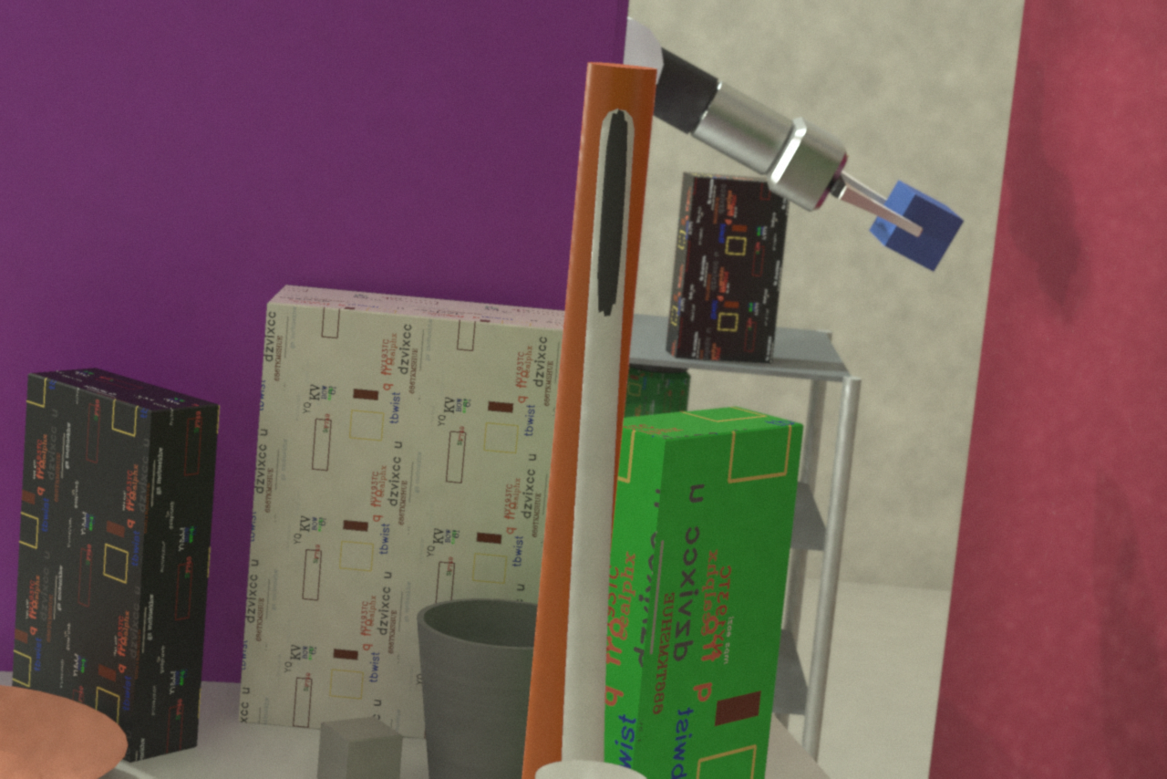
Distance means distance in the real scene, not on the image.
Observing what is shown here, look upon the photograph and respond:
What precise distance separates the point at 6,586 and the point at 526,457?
270mm

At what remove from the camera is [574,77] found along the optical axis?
115.5 cm

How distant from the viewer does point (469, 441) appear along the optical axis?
1.107 metres

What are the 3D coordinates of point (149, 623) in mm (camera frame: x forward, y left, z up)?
(1058, 192, -104)

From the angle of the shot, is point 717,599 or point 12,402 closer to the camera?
point 717,599

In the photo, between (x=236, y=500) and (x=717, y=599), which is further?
(x=236, y=500)

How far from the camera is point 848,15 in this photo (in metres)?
4.503

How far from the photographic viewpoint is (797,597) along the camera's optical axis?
8.225ft

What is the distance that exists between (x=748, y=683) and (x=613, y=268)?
0.373m

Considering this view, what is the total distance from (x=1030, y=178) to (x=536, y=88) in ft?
2.488

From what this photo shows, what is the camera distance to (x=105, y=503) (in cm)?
106.2

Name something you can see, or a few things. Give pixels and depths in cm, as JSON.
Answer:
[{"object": "cup", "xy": [476, 686], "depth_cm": 103.5}]

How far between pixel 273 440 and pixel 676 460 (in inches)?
8.95

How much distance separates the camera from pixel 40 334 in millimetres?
1146

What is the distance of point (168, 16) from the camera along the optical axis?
1126 millimetres

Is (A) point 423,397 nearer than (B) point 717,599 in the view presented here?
No

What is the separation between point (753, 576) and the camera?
102.2 cm

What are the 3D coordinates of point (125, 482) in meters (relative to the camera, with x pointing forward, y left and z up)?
(1.052, 0.202, -0.041)
